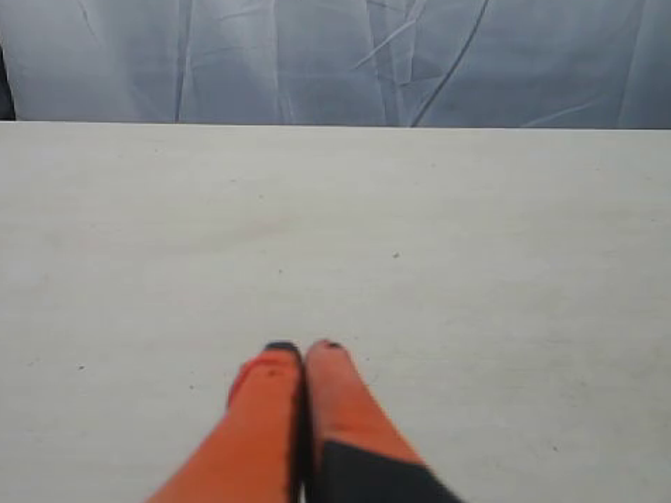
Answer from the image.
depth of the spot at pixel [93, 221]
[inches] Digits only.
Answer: 20.9
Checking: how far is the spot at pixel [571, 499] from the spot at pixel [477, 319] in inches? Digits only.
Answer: 5.3
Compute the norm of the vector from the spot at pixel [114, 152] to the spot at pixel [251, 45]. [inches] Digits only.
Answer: 9.9
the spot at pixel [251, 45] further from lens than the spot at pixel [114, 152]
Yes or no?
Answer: Yes.
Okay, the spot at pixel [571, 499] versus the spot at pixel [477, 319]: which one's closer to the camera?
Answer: spot at pixel [571, 499]
